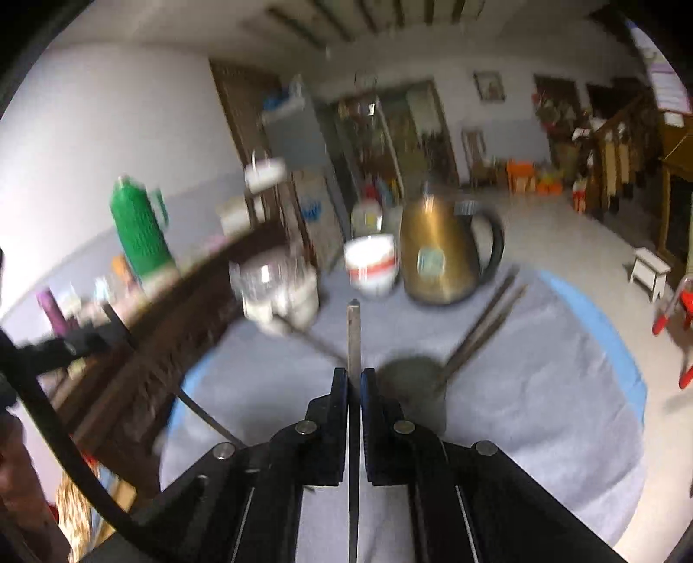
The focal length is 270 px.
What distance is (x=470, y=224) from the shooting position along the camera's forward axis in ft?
1.486

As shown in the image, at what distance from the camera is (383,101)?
146.18 inches

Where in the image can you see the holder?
[412,377]

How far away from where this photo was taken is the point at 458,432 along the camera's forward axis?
0.277 meters

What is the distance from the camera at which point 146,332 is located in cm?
46.0

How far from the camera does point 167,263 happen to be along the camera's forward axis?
622 millimetres

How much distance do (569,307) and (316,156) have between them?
9.399ft

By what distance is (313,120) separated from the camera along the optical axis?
2.346 m

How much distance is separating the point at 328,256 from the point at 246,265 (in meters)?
1.886

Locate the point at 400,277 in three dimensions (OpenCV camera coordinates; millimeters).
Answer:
(121, -67, 634)

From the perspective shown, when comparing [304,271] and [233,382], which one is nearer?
[233,382]

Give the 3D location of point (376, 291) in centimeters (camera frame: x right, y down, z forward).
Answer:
(5.8, -3.1, 59.9)

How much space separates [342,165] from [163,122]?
2170mm

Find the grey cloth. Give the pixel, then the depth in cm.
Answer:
[542,390], 27.4 cm

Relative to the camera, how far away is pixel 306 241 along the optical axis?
1.634 m

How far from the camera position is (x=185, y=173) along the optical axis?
5.149 ft

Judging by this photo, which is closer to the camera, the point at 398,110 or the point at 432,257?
the point at 432,257

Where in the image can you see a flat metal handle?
[354,329]

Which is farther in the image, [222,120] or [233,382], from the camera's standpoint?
[222,120]

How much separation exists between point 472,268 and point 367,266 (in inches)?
8.42
